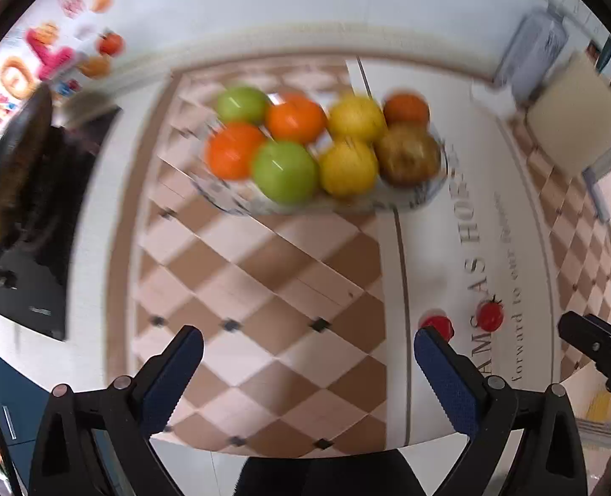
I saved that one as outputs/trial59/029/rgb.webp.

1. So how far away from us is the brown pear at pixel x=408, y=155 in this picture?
20.2cm
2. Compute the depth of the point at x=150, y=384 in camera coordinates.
6.1cm
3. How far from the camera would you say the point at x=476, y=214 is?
25.7cm
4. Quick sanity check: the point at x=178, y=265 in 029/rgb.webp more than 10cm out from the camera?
yes
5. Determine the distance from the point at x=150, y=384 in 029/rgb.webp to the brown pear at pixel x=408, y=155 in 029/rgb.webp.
23.1cm
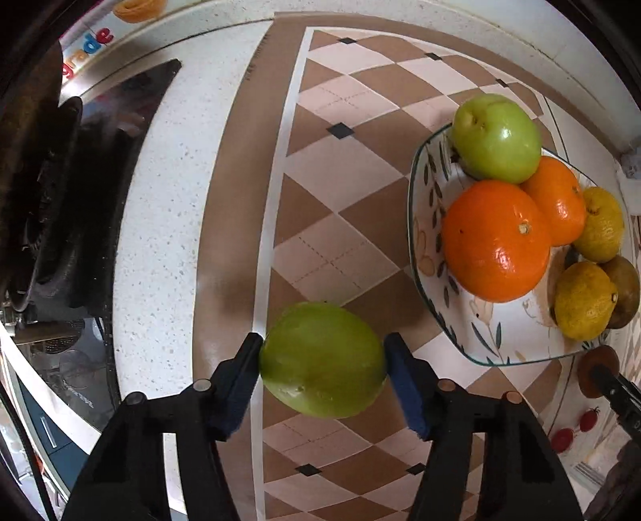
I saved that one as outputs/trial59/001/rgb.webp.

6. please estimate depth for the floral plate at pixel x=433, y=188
12.3cm
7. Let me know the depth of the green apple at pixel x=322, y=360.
9.1cm
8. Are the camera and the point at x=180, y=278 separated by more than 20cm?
no
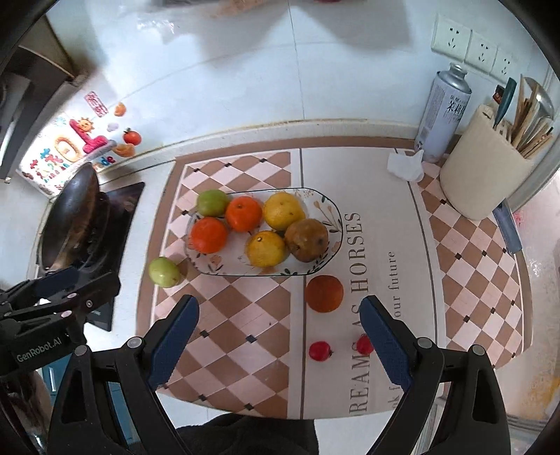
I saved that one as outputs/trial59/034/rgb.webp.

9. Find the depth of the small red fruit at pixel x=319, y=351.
27.0cm
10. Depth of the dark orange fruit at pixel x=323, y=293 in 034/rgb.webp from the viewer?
28.0cm
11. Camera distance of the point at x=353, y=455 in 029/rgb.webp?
19.5cm
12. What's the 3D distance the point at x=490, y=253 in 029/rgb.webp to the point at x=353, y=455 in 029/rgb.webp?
26.5cm
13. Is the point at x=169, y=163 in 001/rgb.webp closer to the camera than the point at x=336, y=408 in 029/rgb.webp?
yes
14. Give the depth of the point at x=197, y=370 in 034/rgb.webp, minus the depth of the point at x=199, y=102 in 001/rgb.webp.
14.8cm
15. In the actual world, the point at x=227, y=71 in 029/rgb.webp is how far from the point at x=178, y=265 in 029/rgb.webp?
31.0cm
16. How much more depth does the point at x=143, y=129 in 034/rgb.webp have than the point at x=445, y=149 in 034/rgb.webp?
6.8cm
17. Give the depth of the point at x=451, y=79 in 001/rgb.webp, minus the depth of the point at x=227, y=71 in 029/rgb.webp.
-18.5cm
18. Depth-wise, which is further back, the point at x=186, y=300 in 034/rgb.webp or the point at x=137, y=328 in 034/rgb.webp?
the point at x=137, y=328 in 034/rgb.webp
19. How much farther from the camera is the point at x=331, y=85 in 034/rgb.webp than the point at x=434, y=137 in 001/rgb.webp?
22.5cm
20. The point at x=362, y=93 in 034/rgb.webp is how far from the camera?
34.4cm
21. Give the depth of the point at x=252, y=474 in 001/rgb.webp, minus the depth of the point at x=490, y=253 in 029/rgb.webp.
-11.0cm
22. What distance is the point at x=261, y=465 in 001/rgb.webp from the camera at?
13.5cm
